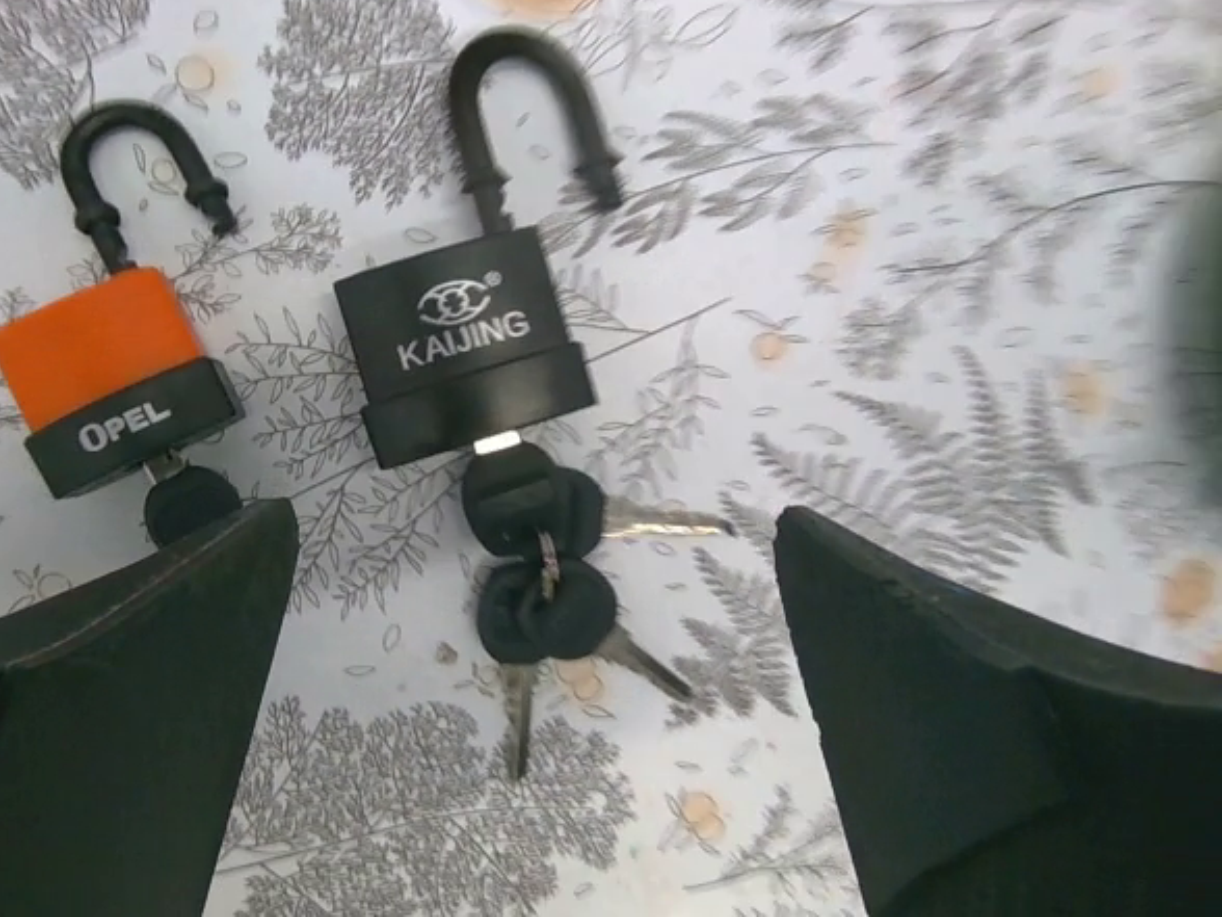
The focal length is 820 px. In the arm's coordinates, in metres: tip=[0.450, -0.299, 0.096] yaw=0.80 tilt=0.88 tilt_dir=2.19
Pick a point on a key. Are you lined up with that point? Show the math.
Key: at (508, 495)
Spot straight below the gripper: (488, 492)
Gap right in the image ≈ 0.005 m
Gap up in the image ≈ -0.001 m
Image right, in the arm's axes = (cos(yaw), sin(yaw)) = (cos(0.80), sin(0.80)) = (0.697, 0.717)
Image up, in the arm's axes = (-sin(yaw), cos(yaw)) = (-0.717, 0.697)
Move = gap right * image right + gap up * image up = 0.005 * (0.697, 0.717) + (-0.001) * (-0.717, 0.697) = (0.004, 0.003) m
Target = tip + move = (0.450, -0.299) + (0.004, 0.003) = (0.454, -0.296) m
Distance to move = sqrt(0.004^2 + 0.003^2) = 0.005 m
Lined up (within 0.02 m)? 0.005 < 0.02, so yes
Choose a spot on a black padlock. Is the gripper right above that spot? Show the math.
Black padlock: at (472, 348)
Spot straight below the gripper: (488, 492)
Gap right in the image ≈ -0.005 m
Gap up in the image ≈ 0.035 m
Image right, in the arm's axes = (cos(yaw), sin(yaw)) = (cos(0.80), sin(0.80)) = (0.697, 0.717)
Image up, in the arm's axes = (-sin(yaw), cos(yaw)) = (-0.717, 0.697)
Move = gap right * image right + gap up * image up = -0.005 * (0.697, 0.717) + 0.035 * (-0.717, 0.697) = (-0.029, 0.021) m
Target = tip + move = (0.450, -0.299) + (-0.029, 0.021) = (0.421, -0.278) m
Distance to move = sqrt((-0.029)^2 + 0.021^2) = 0.036 m
Lined up (within 0.02 m)? 0.036 >= 0.02, so no
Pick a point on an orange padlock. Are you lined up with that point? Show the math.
Orange padlock: at (111, 379)
Spot straight below the gripper: (488, 492)
Gap right in the image ≈ -0.088 m
Gap up in the image ≈ 0.027 m
Image right, in the arm's axes = (cos(yaw), sin(yaw)) = (cos(0.80), sin(0.80)) = (0.697, 0.717)
Image up, in the arm's axes = (-sin(yaw), cos(yaw)) = (-0.717, 0.697)
Move = gap right * image right + gap up * image up = -0.088 * (0.697, 0.717) + 0.027 * (-0.717, 0.697) = (-0.081, -0.044) m
Target = tip + move = (0.450, -0.299) + (-0.081, -0.044) = (0.369, -0.343) m
Distance to move = sqrt((-0.081)^2 + (-0.044)^2) = 0.092 m
Lined up (within 0.02 m)? 0.092 >= 0.02, so no
